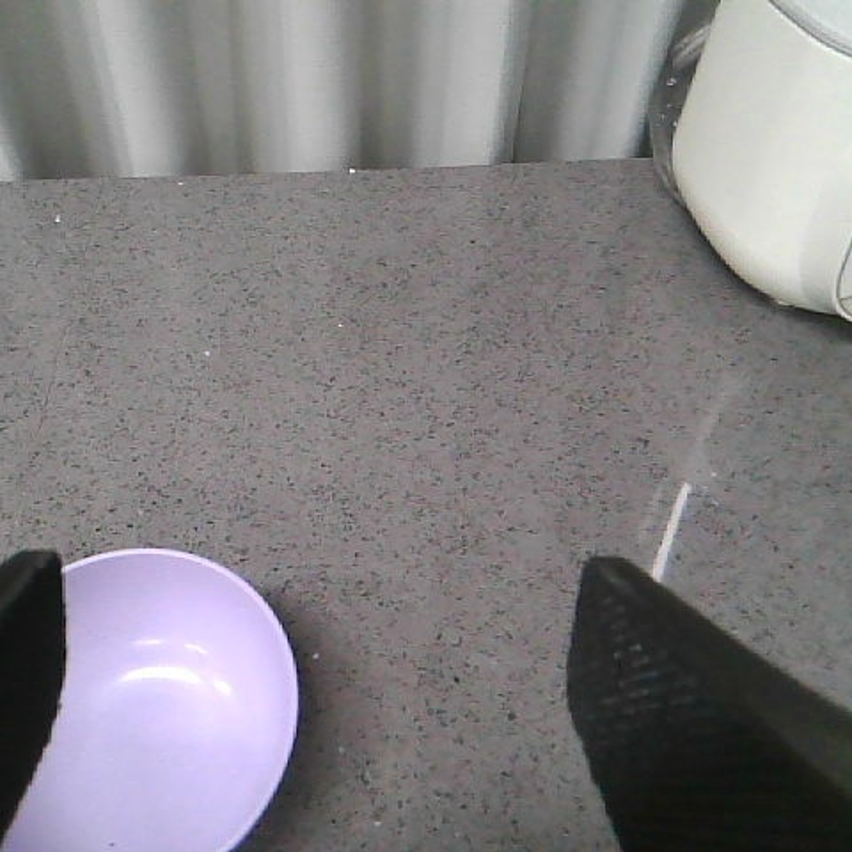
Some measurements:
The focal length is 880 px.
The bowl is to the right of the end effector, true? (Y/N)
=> N
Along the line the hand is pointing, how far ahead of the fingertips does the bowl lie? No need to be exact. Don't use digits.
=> nineteen centimetres
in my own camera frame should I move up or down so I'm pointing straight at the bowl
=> down
